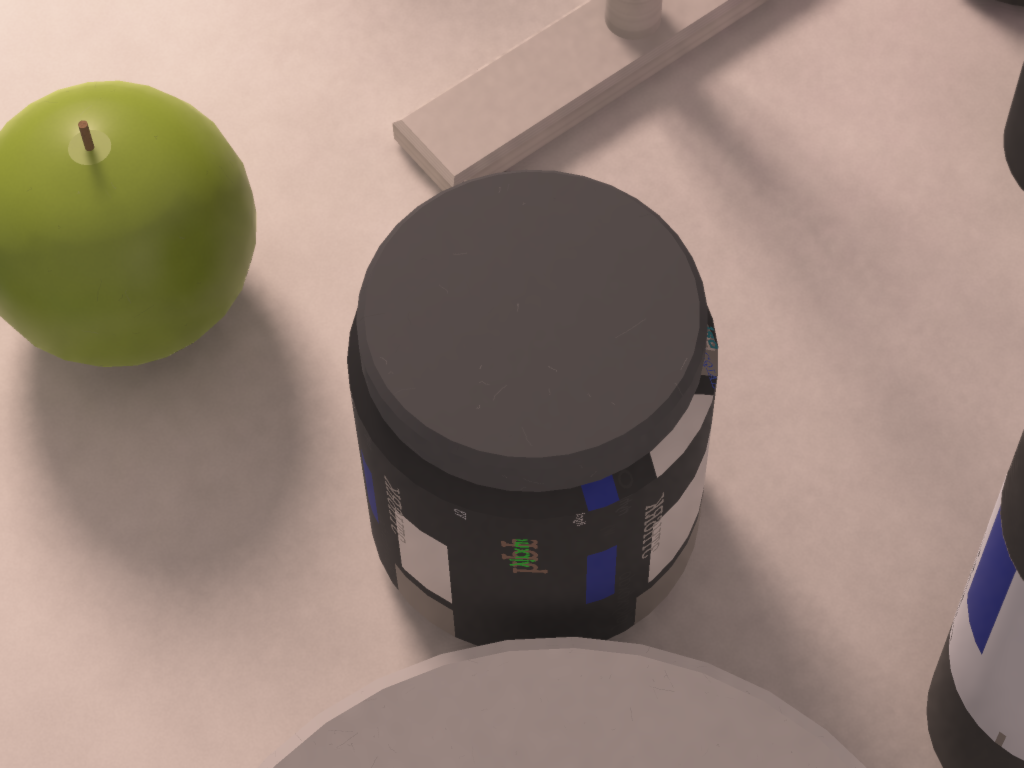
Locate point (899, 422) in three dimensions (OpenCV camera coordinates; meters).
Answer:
(0.108, 0.011, 0.645)

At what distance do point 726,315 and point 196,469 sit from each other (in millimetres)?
157

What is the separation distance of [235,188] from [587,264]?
0.403 ft

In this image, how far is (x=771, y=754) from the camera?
0.567 m

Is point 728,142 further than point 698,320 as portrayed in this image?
Yes

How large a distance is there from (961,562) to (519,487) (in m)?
0.153

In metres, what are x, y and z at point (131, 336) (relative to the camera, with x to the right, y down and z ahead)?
(-0.101, -0.013, 0.616)

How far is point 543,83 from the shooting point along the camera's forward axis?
691 mm

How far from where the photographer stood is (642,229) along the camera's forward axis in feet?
1.812

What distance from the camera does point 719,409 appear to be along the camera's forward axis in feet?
2.127

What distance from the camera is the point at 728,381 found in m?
0.653

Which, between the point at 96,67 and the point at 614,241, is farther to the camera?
the point at 96,67

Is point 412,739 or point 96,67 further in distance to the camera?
point 96,67

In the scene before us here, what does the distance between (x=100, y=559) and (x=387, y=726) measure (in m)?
0.106

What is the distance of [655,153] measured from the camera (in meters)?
0.692

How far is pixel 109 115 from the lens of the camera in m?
0.614

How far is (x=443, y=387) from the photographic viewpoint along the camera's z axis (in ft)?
1.743
